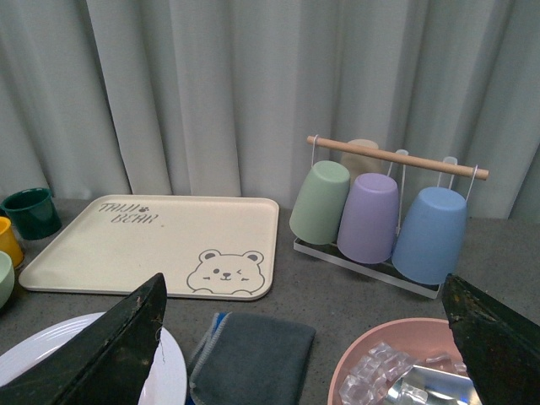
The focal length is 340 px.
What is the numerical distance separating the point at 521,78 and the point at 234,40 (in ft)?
1.552

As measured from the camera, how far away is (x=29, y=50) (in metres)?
0.564

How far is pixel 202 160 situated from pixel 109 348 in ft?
1.954

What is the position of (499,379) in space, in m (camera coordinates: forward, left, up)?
(0.079, -0.054, -0.041)

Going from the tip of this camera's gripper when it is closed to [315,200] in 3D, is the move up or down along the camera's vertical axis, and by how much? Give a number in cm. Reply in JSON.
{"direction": "up", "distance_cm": 3.1}

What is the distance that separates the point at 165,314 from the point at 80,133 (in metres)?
0.403

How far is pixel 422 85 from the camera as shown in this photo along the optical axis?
59.2 cm

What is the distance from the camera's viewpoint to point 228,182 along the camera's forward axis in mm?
684

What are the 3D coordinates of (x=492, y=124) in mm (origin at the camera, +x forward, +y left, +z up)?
(600, -400, 148)

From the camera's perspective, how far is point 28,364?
1.193 feet

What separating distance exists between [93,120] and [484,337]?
2.238 ft

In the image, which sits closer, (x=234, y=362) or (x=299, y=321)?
(x=234, y=362)

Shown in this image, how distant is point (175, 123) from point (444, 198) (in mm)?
475

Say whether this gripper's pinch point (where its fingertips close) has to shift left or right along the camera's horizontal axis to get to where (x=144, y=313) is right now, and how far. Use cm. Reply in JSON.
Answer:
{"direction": "left", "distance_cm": 4.0}

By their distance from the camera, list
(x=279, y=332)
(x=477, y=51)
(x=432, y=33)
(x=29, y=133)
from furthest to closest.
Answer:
(x=29, y=133)
(x=432, y=33)
(x=477, y=51)
(x=279, y=332)

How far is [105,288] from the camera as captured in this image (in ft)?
1.589

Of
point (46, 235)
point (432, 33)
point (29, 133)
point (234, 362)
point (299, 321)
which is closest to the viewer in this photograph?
point (234, 362)

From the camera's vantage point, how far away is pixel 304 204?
1.578ft

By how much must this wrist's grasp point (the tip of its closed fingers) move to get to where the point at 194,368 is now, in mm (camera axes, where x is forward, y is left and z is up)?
(270, 92, -157)

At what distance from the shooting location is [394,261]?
44.8 centimetres

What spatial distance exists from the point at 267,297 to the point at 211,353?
0.398ft

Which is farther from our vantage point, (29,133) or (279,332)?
(29,133)

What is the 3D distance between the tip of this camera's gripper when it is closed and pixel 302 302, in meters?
0.385

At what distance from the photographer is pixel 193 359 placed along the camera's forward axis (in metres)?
0.384

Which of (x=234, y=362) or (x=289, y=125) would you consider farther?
(x=289, y=125)

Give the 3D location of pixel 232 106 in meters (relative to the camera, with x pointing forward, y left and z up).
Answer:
(0.594, 0.067, 0.177)

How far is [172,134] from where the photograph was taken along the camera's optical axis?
64.4 centimetres
